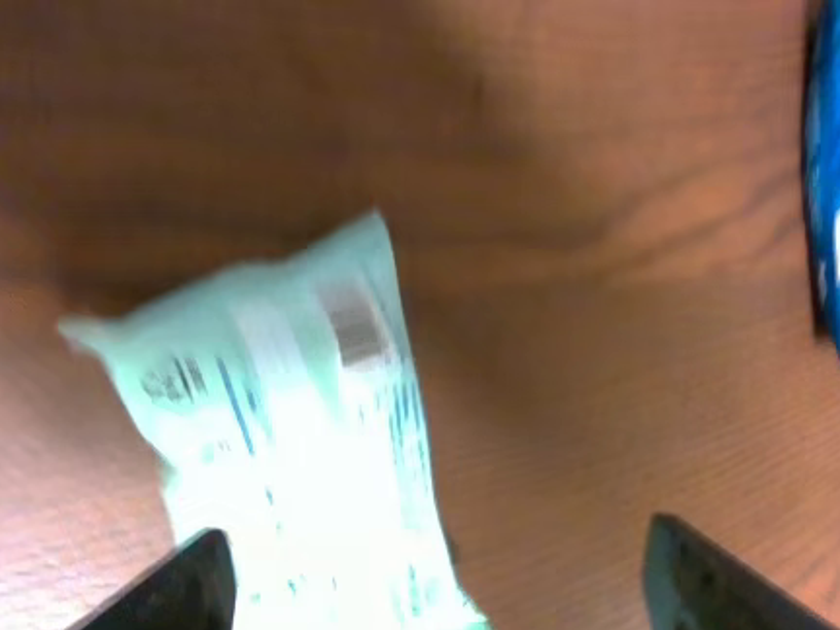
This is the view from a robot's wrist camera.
To line the tool tip up with the green packet, do you move up or down in the image?
Answer: down
How much left-right adjustment before the fingers are lined up with the green packet (inches)? Number only. Use signs: + is left.
Answer: 1.0
What's the approach distance from the fingertips to the green packet (inches)? Number only.
Answer: 2.7
